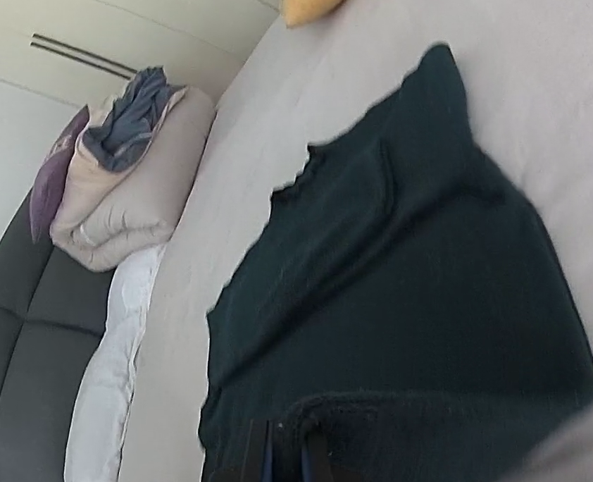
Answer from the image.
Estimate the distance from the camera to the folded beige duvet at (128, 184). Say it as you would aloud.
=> one hundred thirty-four centimetres
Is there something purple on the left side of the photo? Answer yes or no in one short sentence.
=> Yes, there is something purple on the left side.
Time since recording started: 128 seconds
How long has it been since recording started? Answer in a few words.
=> 128 seconds
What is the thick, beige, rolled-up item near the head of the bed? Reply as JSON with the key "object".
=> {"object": "folded duvet"}
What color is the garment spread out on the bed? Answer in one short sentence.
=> The garment is a very dark green, close to black.
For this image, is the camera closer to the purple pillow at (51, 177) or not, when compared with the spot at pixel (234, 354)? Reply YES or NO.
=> NO
